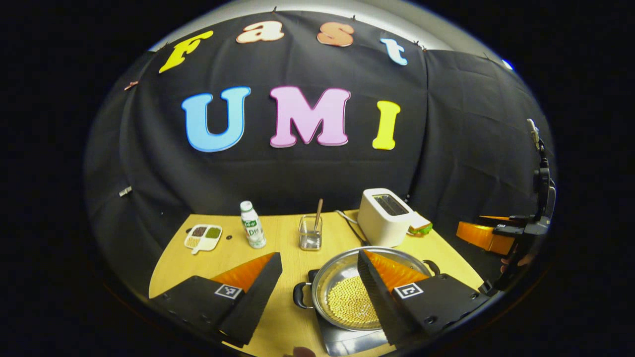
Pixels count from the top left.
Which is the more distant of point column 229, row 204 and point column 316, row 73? Point column 229, row 204
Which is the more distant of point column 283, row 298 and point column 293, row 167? Point column 293, row 167
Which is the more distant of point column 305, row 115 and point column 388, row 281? Point column 305, row 115
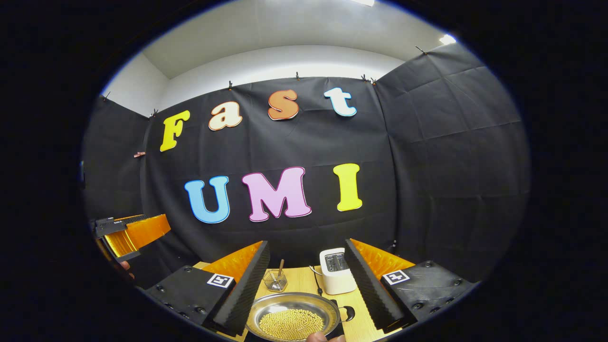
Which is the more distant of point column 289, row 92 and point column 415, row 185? Point column 289, row 92
